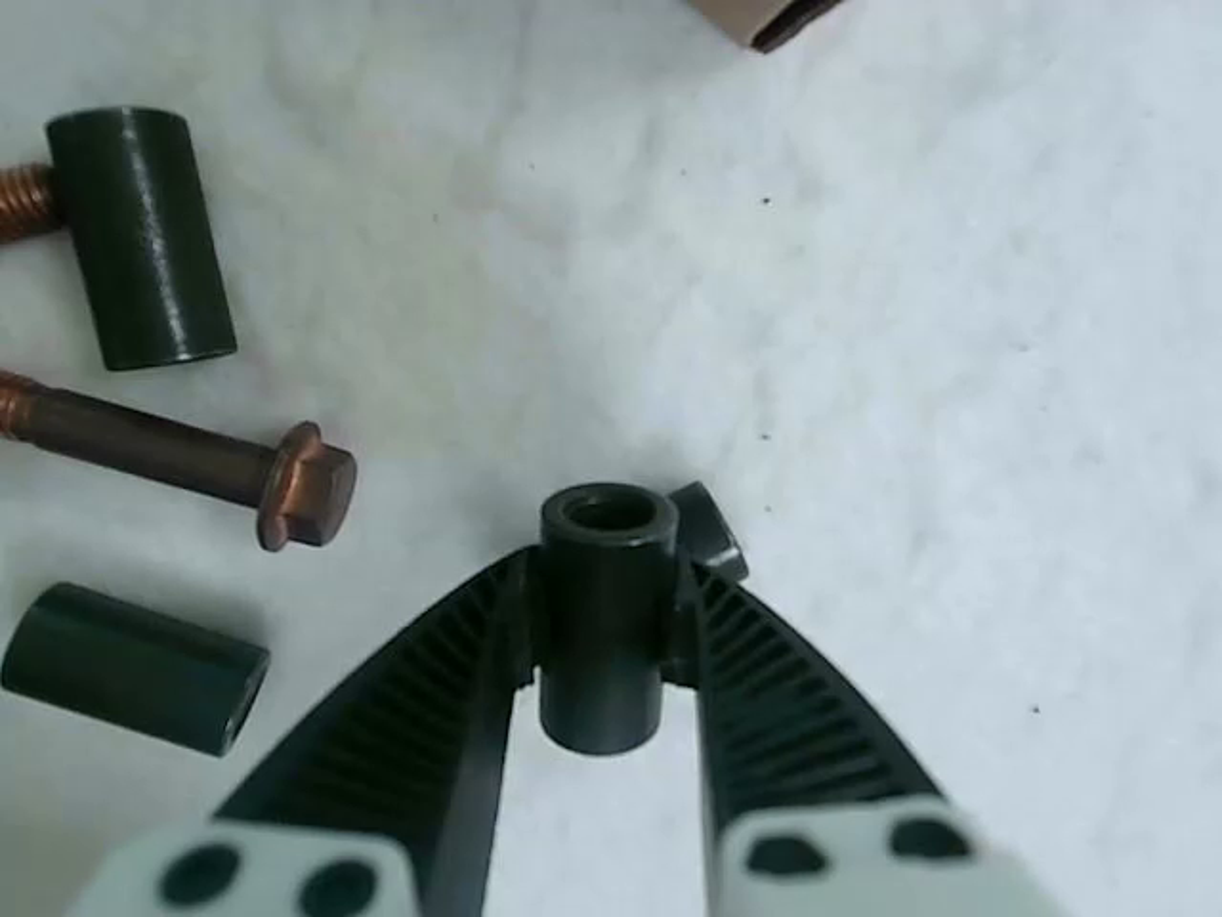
what length is the upright sleeve
Roughly is fine. Answer in a sentence.
Answer:
That's around 0.04 m.
Teleop here, how wide is the upright sleeve so I can set the jaws? Roughly is fine. Answer in a sentence.
Answer:
It's about 0.02 m across.
